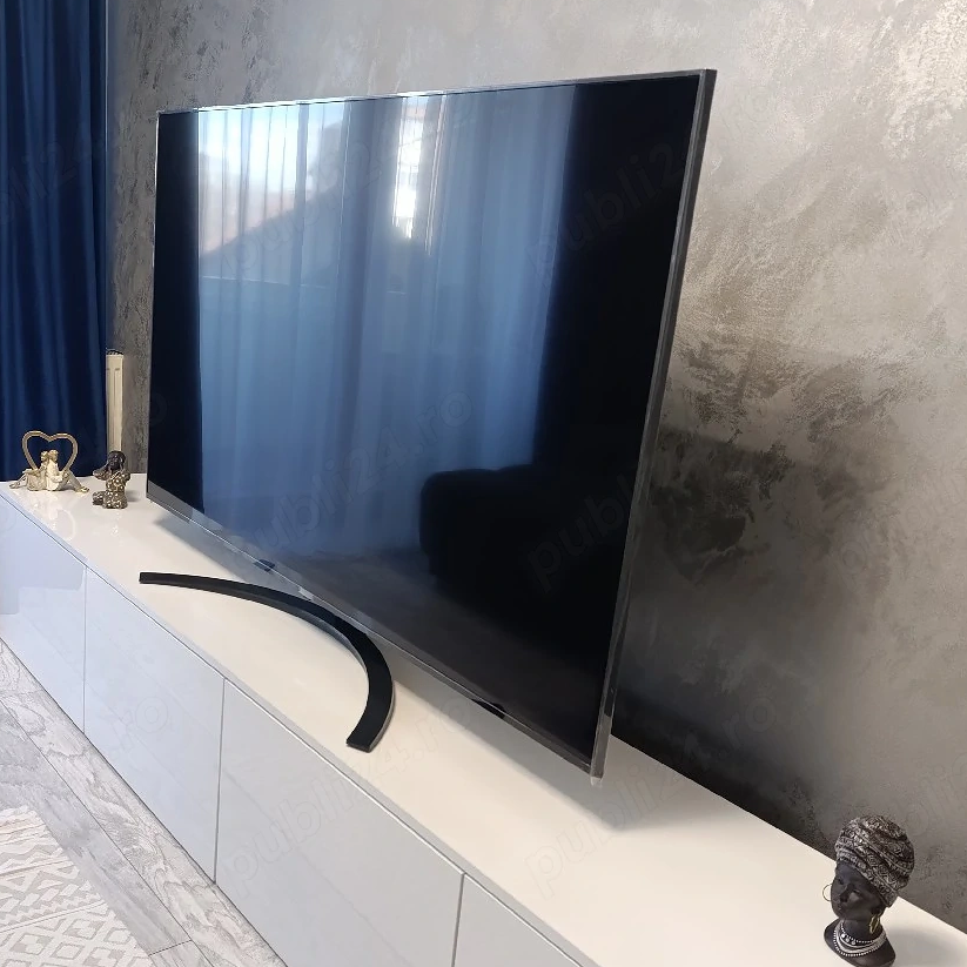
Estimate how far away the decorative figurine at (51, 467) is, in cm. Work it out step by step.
Endpoints: (12, 487), (87, 487)
True size ≈ 18.9 cm
Size in pixels = 87 - 12 = 75 px
Focal length ≈ 1040 px
Distance = focal length × true size / size in pixels = 1040 × 18.9 / 75 = 262.1 cm
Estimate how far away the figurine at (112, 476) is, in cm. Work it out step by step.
Endpoints: (112, 450), (112, 509)
True size ≈ 14.4 cm
Size in pixels = 509 - 450 = 59 px
Distance = focal length × true size / size in pixels = 1040 × 14.4 / 59 = 253.8 cm
